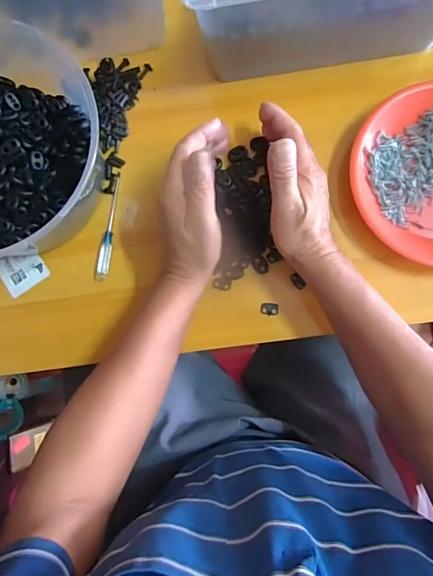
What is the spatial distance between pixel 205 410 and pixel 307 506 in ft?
0.702

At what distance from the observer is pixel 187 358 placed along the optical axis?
54.1 cm

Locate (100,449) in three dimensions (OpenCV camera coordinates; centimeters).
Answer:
(-9.9, 13.7, 34.6)

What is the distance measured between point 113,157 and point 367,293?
307 millimetres

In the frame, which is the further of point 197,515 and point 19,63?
point 19,63

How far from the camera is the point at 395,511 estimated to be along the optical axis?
13.10 inches

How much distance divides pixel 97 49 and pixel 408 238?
0.409 m

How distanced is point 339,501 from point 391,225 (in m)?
0.272

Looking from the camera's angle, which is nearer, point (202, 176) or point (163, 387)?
point (202, 176)

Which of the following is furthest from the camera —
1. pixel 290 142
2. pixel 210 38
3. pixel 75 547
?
pixel 210 38

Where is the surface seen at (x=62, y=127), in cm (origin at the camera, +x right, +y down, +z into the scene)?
(-16.3, -17.0, 43.4)

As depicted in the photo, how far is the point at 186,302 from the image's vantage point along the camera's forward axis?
0.383m

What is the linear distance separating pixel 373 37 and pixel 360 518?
44.4cm

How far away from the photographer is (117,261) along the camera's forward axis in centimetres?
45.0

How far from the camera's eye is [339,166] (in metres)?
0.457

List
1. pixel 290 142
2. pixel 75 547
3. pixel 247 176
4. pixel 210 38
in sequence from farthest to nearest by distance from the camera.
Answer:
pixel 247 176
pixel 210 38
pixel 290 142
pixel 75 547

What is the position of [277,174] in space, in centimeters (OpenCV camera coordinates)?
(5.2, -9.7, 34.9)

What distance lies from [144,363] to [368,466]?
293mm

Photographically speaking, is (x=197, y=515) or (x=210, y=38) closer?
(x=197, y=515)

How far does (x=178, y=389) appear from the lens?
51.5 cm

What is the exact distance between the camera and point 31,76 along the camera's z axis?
463mm

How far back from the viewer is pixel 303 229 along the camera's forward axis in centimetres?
36.3

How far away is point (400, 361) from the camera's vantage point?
351 millimetres
